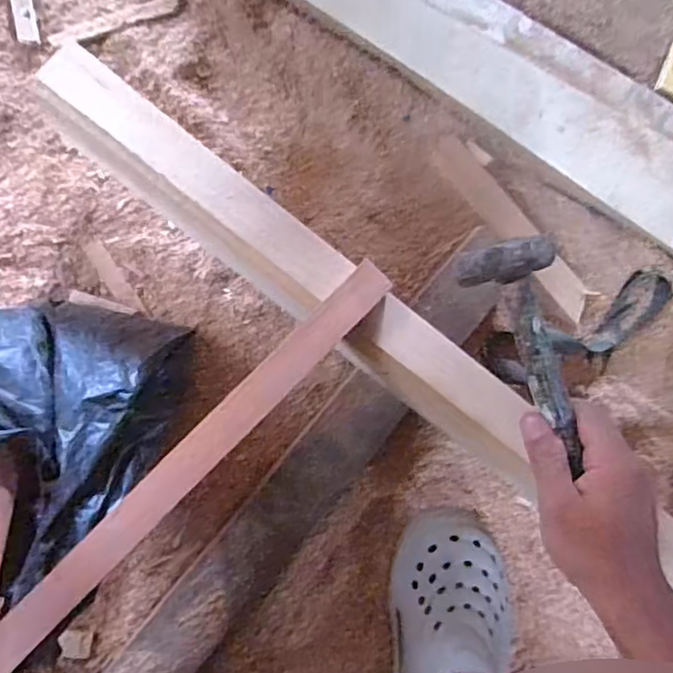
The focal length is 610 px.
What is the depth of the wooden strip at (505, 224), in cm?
67.0
